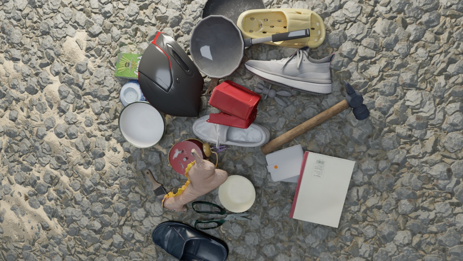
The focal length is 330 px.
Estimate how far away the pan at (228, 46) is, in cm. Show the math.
Edges: (209, 76), (308, 29)
Physical size across the line of sight ≈ 30.9 cm
Apparent size = sqrt((308 - 209)^2 + (76 - 29)^2) = 110 px
Depth = focal length * physical size / apparent size = 330 * 30.9 / 110 = 92.7 cm
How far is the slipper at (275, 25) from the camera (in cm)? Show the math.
Edges: (238, 28), (325, 28)
Physical size across the line of sight ≈ 24.7 cm
Apparent size = 325 - 238 = 87 px
Depth = focal length * physical size / apparent size = 330 * 24.7 / 87 = 93.7 cm
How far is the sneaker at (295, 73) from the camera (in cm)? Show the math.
Edges: (244, 62), (331, 85)
Physical size across the line of sight ≈ 26.1 cm
Apparent size = sqrt((331 - 244)^2 + (85 - 62)^2) = 90 px
Depth = focal length * physical size / apparent size = 330 * 26.1 / 90 = 95.7 cm
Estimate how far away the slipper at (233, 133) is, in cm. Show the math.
Edges: (192, 126), (269, 140)
Physical size across the line of sight ≈ 24.2 cm
Apparent size = sqrt((269 - 192)^2 + (140 - 126)^2) = 78 px
Depth = focal length * physical size / apparent size = 330 * 24.2 / 78 = 102.4 cm
